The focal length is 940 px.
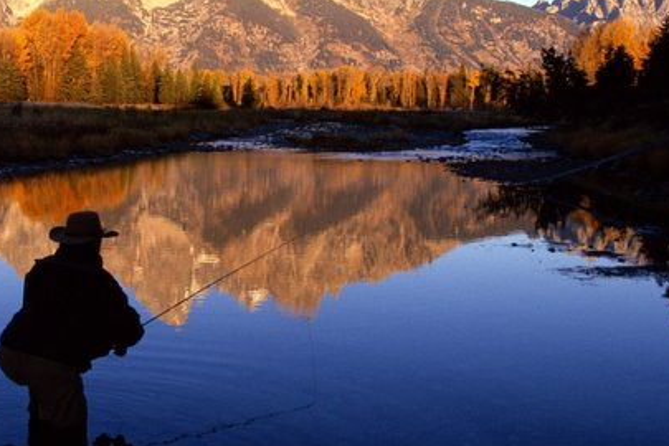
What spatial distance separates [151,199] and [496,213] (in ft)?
29.8

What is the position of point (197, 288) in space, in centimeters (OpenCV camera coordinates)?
(-188, 90, 1288)

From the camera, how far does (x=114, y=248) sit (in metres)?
16.1

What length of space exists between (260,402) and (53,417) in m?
2.65

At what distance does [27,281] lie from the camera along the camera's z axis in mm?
5672

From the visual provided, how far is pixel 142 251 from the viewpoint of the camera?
1586cm

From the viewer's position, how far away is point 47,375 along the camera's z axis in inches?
220

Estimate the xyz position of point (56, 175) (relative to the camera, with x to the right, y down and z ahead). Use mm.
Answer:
(-9552, -1617, 31934)

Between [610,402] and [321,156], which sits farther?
[321,156]

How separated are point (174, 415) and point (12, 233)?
10.9 meters

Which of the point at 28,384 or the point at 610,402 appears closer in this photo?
the point at 28,384

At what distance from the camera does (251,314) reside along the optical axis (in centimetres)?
1142

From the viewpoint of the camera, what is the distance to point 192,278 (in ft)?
45.0

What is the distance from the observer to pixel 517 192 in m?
29.9

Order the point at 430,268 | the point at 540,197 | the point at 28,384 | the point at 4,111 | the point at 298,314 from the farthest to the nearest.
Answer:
the point at 4,111
the point at 540,197
the point at 430,268
the point at 298,314
the point at 28,384

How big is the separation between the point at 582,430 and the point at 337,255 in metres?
8.97

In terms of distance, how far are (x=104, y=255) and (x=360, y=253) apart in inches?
177

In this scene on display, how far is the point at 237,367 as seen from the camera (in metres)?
9.06

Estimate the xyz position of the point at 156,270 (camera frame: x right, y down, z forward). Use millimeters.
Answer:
(-2710, 715, 14213)

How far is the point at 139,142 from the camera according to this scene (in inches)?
1981

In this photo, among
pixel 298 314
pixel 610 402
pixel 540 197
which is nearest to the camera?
pixel 610 402

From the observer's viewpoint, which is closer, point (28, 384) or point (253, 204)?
point (28, 384)

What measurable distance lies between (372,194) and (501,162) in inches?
649
